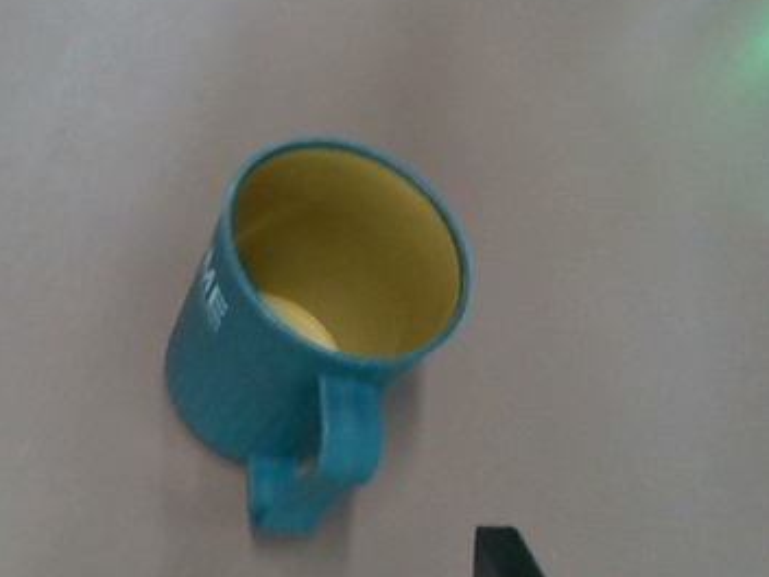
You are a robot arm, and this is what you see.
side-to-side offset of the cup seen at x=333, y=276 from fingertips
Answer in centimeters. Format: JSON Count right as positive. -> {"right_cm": 3.0}
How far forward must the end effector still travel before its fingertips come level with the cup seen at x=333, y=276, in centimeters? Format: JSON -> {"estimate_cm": 15.3}
